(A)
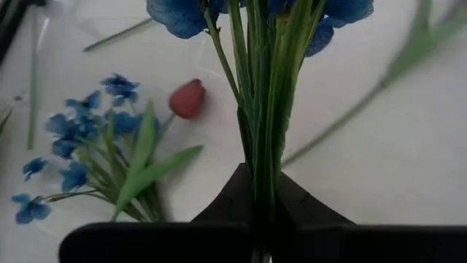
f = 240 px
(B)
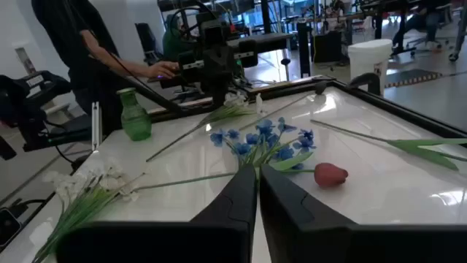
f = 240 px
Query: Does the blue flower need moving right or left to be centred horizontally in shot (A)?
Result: Right.
